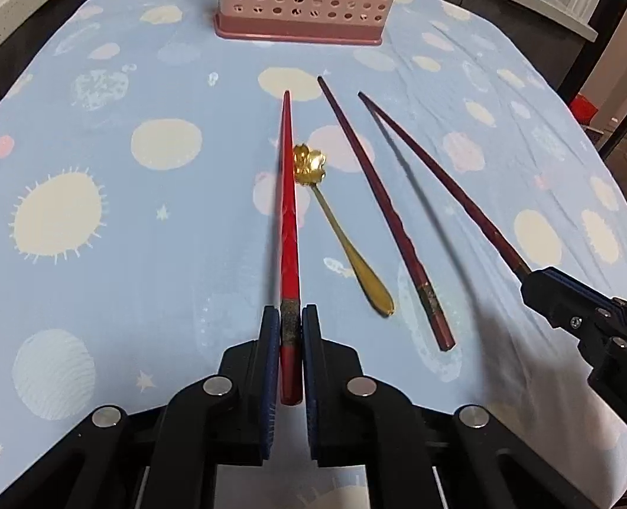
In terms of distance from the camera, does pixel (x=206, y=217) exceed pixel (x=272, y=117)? no
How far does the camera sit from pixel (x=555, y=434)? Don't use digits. seventeen centimetres
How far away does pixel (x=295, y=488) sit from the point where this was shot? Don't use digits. fourteen centimetres
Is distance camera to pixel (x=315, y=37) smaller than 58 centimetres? yes
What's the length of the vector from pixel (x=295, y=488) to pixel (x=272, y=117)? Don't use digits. twenty-three centimetres
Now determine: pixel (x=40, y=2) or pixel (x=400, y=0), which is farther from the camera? pixel (x=400, y=0)
